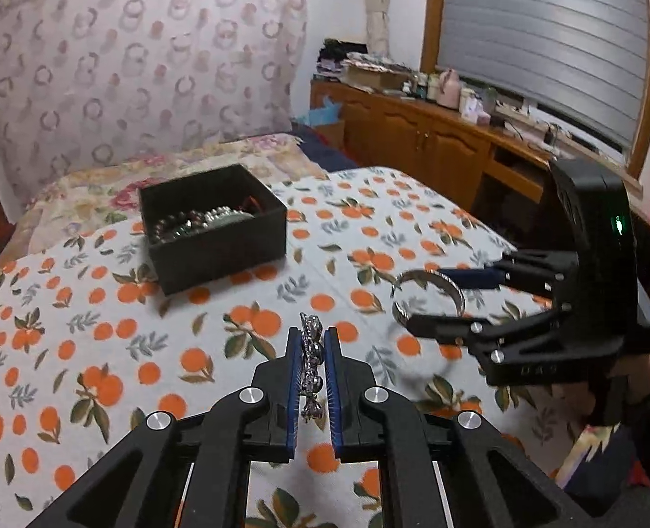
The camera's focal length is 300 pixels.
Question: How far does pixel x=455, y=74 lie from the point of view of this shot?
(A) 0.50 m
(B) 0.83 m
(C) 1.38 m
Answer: C

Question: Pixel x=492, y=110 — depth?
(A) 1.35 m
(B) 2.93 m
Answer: A

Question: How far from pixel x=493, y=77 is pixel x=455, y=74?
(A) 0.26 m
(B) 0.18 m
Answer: A

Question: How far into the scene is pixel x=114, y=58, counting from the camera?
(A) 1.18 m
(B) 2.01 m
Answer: A

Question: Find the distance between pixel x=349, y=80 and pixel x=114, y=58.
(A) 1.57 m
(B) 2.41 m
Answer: A

